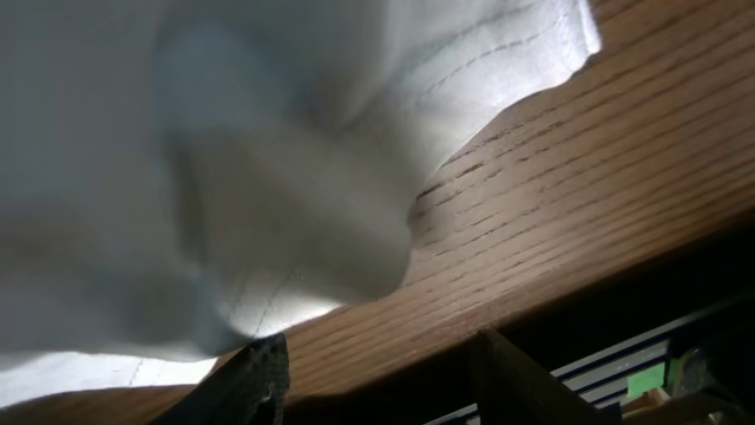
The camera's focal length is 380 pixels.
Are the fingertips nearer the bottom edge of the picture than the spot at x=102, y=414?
No.
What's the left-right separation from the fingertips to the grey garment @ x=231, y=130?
About 0.027 m left.
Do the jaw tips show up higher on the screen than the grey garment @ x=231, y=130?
No.
